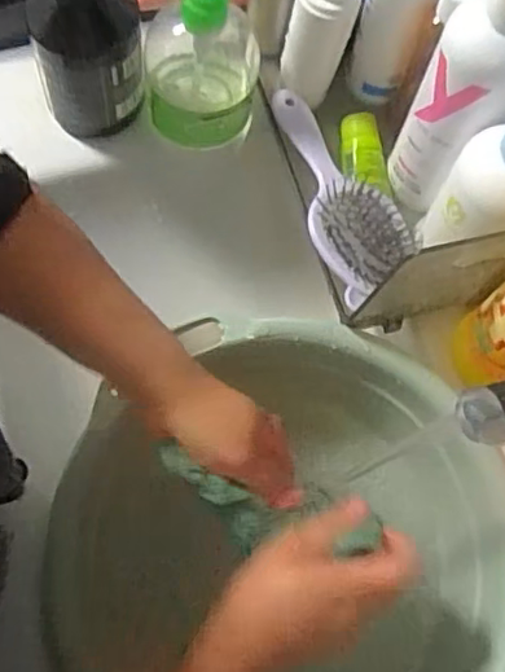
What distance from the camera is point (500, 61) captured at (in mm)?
413

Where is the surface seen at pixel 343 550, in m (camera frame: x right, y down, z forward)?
(0.050, 0.118, 0.417)

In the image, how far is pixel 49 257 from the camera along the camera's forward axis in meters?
0.38

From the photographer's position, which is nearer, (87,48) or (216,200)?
(87,48)

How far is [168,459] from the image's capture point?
43.4cm

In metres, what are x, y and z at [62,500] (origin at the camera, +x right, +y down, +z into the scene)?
(-0.121, 0.104, 0.473)

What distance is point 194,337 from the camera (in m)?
0.50

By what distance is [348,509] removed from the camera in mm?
443

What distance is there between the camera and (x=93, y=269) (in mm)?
398

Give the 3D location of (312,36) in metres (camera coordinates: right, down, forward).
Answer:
(0.043, -0.214, 0.522)

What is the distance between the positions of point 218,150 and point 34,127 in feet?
0.48

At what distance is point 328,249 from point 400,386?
0.11m

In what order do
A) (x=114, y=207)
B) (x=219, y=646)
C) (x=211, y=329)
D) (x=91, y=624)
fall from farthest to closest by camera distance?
(x=114, y=207), (x=211, y=329), (x=91, y=624), (x=219, y=646)

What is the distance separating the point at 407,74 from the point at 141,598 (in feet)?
1.33

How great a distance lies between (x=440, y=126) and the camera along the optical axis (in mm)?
468

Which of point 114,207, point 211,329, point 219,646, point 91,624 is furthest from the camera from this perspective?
point 114,207

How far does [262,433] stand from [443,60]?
24.9 cm

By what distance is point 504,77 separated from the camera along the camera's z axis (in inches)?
16.38

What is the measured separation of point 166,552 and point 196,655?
0.08 metres

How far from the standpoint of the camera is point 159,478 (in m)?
0.48

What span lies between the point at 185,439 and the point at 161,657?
12.7 centimetres

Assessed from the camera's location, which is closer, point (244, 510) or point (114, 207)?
point (244, 510)

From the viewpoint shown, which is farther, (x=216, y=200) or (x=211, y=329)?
(x=216, y=200)
